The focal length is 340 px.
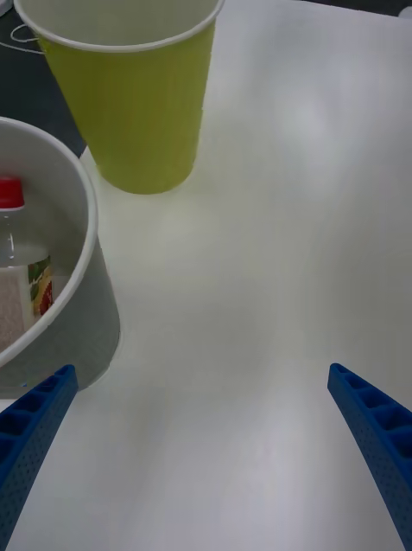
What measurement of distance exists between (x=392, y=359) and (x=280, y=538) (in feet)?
0.781

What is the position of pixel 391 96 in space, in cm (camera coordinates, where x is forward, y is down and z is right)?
(64.5, -34.2, 35.5)

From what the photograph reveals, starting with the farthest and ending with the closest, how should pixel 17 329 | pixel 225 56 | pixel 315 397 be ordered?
pixel 225 56 > pixel 315 397 > pixel 17 329

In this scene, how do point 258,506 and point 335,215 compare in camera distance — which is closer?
point 258,506

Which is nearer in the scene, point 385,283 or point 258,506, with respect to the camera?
point 258,506

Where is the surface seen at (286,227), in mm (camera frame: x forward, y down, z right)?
(500, -70, 118)

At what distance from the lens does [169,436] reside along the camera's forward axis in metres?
0.370

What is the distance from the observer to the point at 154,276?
457mm

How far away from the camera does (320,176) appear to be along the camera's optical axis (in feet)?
1.797

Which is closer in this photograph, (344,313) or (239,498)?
(239,498)

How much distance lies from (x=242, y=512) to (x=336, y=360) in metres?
0.198

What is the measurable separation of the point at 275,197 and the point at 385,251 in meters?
0.177

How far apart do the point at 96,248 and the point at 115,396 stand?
230 millimetres

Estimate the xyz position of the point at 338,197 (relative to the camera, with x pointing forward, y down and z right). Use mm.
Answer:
(529, -122, 206)

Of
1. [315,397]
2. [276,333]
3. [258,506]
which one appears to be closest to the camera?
[258,506]

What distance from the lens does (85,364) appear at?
12.13 inches

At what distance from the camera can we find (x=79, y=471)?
351 mm

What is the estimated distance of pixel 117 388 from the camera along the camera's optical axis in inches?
15.37

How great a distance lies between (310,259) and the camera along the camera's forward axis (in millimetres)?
477

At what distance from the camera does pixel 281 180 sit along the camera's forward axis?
0.541 m

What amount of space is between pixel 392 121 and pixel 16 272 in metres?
0.658

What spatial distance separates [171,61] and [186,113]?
82 mm

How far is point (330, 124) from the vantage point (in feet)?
1.980
